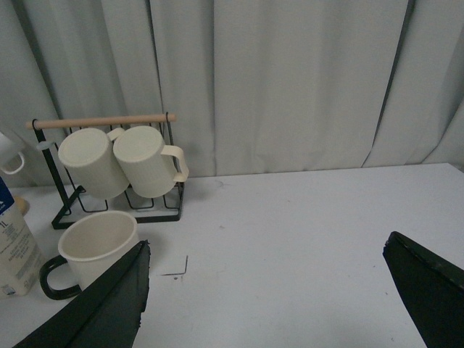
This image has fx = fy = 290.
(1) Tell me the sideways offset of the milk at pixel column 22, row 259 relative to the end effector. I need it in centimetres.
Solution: 29.3 cm to the left
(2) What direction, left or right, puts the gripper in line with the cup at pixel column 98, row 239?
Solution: left
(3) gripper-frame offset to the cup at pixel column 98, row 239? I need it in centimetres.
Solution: 19.8 cm to the left, 21.1 cm down and 23.2 cm forward
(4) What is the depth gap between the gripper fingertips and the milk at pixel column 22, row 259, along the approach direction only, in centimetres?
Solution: 20.3 cm
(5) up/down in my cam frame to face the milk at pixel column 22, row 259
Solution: down
